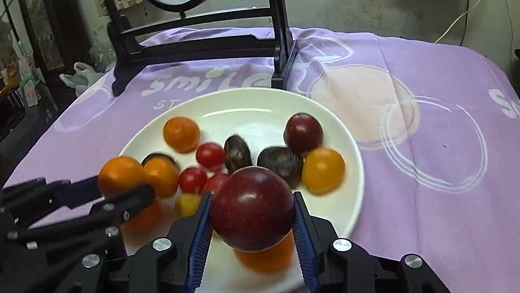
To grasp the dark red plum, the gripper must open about 0.037 m.
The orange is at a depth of 0.155 m.
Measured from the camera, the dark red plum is 0.096 m away.
